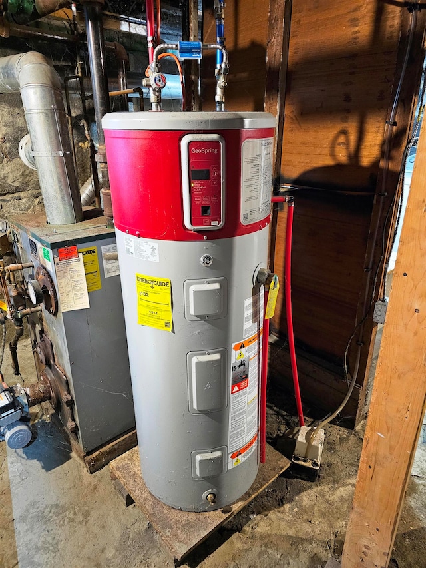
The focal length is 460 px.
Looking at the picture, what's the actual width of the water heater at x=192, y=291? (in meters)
0.50 metres

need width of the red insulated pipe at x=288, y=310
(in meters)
0.02 metres

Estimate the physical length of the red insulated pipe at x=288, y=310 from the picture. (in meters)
1.02 metres

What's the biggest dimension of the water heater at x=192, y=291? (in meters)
1.44 metres

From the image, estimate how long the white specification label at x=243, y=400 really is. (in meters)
0.53 metres

